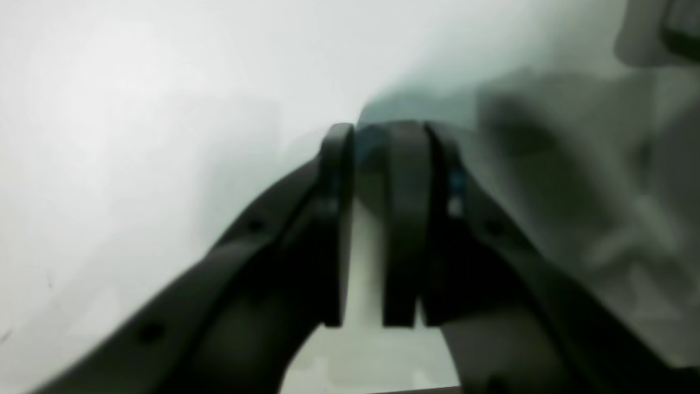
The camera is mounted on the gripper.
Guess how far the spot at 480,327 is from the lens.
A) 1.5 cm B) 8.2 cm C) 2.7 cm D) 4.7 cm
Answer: B) 8.2 cm
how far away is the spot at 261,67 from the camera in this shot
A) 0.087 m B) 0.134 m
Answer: B) 0.134 m
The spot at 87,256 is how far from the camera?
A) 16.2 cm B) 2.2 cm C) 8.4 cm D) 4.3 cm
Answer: A) 16.2 cm
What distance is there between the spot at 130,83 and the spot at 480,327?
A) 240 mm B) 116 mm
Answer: B) 116 mm
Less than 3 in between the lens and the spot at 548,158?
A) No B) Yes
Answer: A) No
